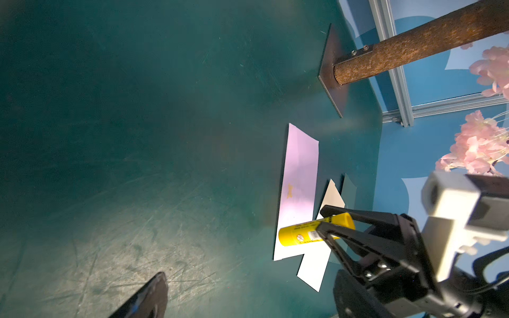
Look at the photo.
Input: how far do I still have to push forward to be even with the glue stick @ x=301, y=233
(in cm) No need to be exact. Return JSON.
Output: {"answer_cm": 11}
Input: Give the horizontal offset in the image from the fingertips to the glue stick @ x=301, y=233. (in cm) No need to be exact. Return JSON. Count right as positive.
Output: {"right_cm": 6}
